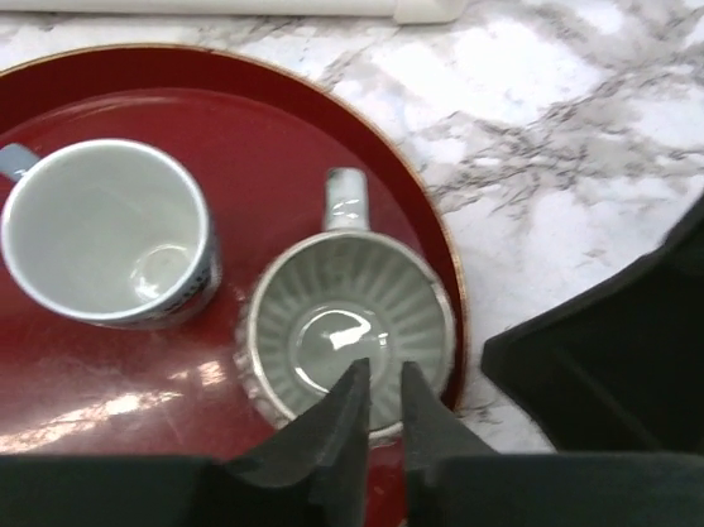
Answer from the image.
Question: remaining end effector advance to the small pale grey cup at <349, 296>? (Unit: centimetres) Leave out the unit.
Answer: 9.1

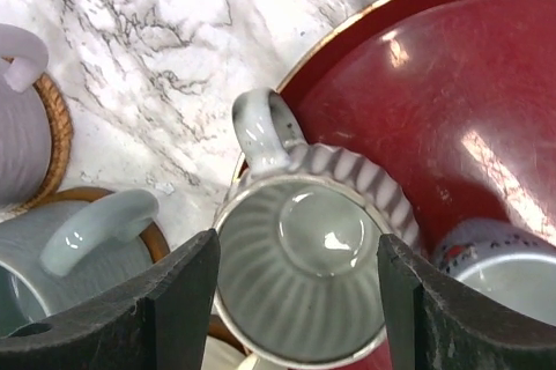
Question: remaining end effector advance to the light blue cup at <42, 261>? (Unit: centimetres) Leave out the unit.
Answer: 2.5

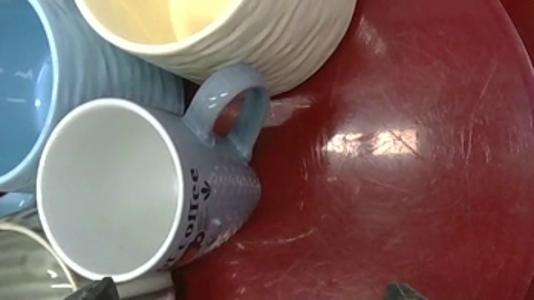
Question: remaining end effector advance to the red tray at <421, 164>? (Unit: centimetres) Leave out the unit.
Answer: 10.7

